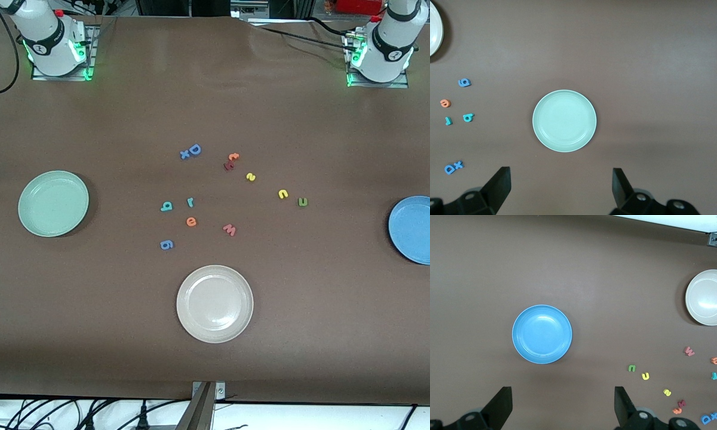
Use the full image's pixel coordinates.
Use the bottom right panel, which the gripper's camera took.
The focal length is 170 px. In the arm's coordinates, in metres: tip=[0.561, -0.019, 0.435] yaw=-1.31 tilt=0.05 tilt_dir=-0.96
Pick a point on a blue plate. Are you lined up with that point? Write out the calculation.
Blue plate: at (541, 334)
Going straight down, the gripper lands at: (566, 334)
Error right in the picture ≈ -0.083 m
Error up in the picture ≈ -0.001 m
Picture right, in the arm's axes = (cos(yaw), sin(yaw)) = (cos(-1.31), sin(-1.31)) = (0.258, -0.966)
Picture up, in the arm's axes = (-sin(yaw), cos(yaw)) = (0.966, 0.258)
Move = error right · picture right + error up · picture up = -0.083 · (0.258, -0.966) + (-0.001) · (0.966, 0.258) = (-0.022, 0.080) m
Goal = tip + move = (0.561, -0.019) + (-0.022, 0.080) = (0.539, 0.061) m
Length of the move = √((-0.022)² + 0.080²) = 0.083 m
Lined up (within 0.02 m)? 0.083 ≥ 0.02, so no
